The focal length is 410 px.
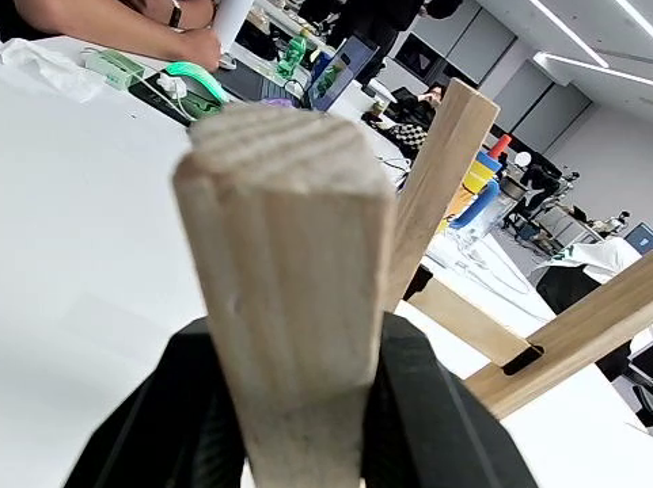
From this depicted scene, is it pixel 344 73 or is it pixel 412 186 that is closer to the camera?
pixel 412 186

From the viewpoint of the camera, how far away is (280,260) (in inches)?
2.14

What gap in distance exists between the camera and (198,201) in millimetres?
51

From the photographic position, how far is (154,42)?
0.743 meters

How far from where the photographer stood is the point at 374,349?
0.060 m

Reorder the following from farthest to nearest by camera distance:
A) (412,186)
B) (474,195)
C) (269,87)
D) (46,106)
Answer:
(269,87) → (474,195) → (46,106) → (412,186)

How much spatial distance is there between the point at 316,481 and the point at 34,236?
1.000 ft

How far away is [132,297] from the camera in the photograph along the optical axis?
296 millimetres

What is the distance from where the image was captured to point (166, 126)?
58.4 centimetres

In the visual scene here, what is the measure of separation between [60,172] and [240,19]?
101.4cm

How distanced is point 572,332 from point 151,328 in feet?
0.938

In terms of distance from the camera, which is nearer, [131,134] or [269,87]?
[131,134]

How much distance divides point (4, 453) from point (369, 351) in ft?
0.693

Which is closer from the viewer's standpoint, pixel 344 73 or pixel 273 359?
pixel 273 359

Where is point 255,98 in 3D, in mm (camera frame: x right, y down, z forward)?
(-163, -328, 966)

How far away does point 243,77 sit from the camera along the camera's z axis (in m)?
1.037

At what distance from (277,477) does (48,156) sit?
1.339ft

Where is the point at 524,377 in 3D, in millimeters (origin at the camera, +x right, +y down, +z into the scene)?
(133, 91, 280)

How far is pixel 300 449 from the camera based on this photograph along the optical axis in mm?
69

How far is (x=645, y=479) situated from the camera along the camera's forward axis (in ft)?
1.906

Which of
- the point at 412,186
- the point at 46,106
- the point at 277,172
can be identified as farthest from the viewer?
the point at 46,106

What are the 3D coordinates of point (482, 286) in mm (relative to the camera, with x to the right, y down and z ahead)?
(319, 90, 866)

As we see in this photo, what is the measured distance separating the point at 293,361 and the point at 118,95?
62.4 centimetres
